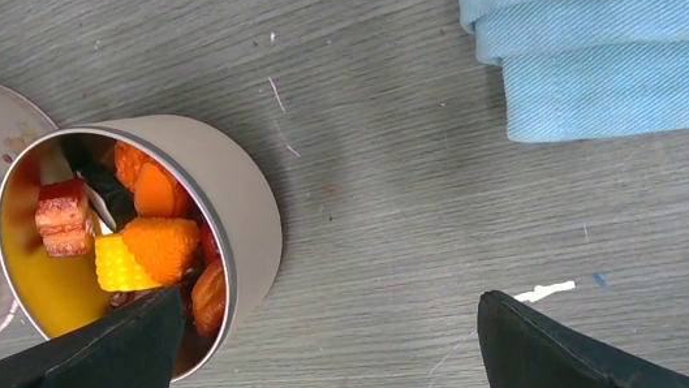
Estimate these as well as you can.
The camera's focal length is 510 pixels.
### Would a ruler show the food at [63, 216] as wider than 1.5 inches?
No

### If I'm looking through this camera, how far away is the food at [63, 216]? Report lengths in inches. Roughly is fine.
Around 9 inches

